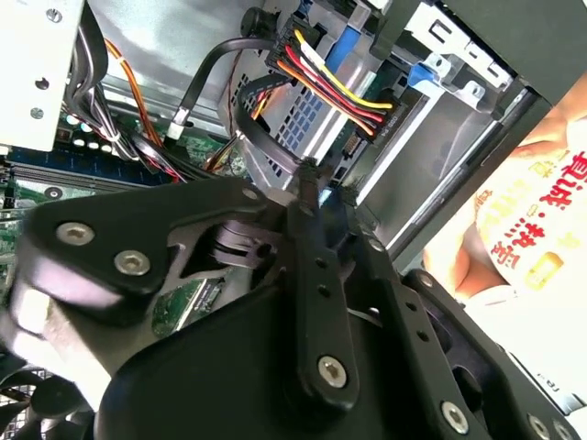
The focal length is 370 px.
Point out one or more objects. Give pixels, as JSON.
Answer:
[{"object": "black cable", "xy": [203, 73]}]

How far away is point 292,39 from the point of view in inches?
6.25

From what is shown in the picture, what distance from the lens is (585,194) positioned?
57.5cm

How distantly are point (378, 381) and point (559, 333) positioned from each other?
0.687 metres

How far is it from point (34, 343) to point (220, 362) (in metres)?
0.040

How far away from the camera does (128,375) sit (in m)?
0.056

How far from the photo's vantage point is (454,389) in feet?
0.228

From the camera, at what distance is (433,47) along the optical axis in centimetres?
14.5

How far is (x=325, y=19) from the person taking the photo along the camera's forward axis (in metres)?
0.205

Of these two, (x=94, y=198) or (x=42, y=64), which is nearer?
(x=94, y=198)

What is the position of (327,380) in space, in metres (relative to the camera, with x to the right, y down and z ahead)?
(0.006, 0.028, 0.062)

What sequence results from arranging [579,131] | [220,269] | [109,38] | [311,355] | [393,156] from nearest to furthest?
[311,355]
[220,269]
[393,156]
[109,38]
[579,131]

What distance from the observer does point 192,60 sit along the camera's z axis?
0.273 m

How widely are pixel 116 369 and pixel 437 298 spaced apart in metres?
0.086

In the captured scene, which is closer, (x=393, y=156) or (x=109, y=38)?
(x=393, y=156)

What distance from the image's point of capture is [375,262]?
0.114 meters

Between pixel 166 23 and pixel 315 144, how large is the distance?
15.1 cm

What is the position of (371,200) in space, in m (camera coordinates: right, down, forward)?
(0.062, -0.014, 0.285)
